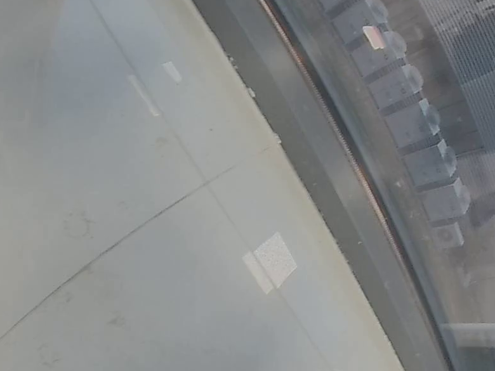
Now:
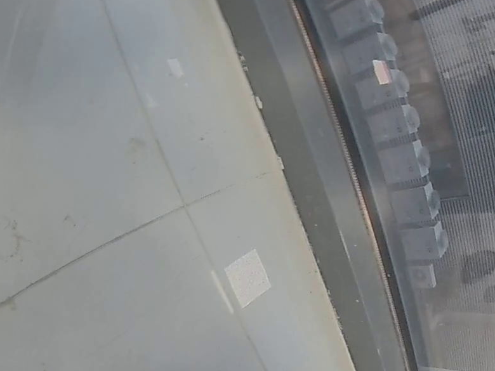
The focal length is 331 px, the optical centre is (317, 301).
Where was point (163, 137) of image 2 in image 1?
[180, 133]
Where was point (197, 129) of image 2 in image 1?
[205, 122]
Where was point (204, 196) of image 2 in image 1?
[219, 174]
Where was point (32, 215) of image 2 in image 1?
[94, 204]
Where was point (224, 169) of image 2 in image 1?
[232, 150]
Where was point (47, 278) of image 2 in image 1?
[112, 248]
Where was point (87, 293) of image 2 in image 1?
[143, 255]
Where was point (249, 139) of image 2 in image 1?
[248, 123]
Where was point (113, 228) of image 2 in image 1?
[155, 206]
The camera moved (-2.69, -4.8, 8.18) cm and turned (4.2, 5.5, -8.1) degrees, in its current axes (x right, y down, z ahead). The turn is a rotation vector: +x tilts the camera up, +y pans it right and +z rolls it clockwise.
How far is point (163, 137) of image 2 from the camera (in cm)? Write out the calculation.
In image 1: (180, 133)
Lens distortion: too large to triangulate
Depth by eye ≈ 28.0 cm
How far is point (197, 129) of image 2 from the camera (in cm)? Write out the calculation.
In image 1: (205, 122)
Lens distortion: too large to triangulate
Depth by eye ≈ 30.9 cm
